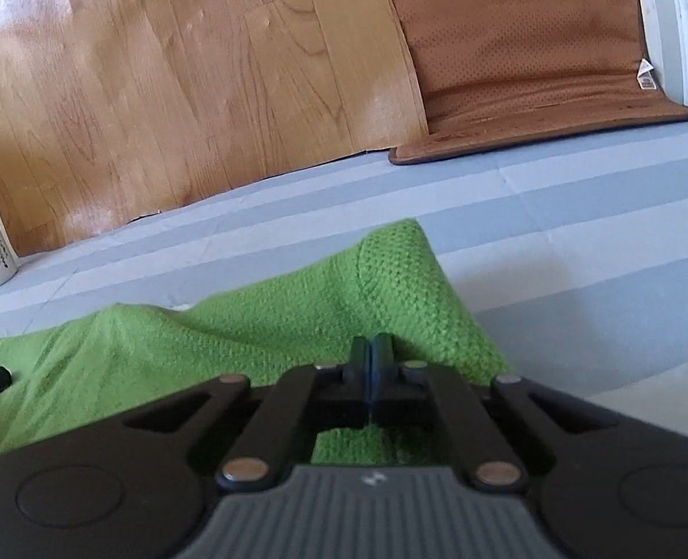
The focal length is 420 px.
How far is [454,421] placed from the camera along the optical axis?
0.237ft

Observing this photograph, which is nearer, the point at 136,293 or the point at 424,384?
the point at 424,384

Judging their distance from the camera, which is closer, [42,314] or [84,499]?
[84,499]

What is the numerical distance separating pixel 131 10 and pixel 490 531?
0.61m

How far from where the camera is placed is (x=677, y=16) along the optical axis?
31.8 cm

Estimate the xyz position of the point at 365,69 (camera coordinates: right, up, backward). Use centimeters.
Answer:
(2.3, 24.1, -45.4)

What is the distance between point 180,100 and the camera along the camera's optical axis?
1.630 feet

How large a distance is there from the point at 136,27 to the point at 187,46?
82mm

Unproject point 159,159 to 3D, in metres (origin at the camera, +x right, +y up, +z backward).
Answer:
(-0.259, 0.162, -0.541)

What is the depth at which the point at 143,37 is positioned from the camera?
44.7cm

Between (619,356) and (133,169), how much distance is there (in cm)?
61.0

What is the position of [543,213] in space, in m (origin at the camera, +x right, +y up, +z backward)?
(0.130, 0.042, -0.258)

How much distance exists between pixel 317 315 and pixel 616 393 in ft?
0.40

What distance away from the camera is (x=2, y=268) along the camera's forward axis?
21.21 inches

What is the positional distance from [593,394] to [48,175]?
0.75 m

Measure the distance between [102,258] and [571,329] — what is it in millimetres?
492

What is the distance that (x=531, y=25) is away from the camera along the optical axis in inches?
15.73

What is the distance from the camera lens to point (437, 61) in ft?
1.43

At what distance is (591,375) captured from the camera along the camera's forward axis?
0.15 meters

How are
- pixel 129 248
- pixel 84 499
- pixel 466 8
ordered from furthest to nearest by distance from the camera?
pixel 129 248 > pixel 466 8 > pixel 84 499

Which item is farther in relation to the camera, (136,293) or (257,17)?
(257,17)

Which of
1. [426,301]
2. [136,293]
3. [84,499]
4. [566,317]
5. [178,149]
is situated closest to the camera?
[84,499]

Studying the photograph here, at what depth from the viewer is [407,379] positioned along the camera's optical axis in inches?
3.96
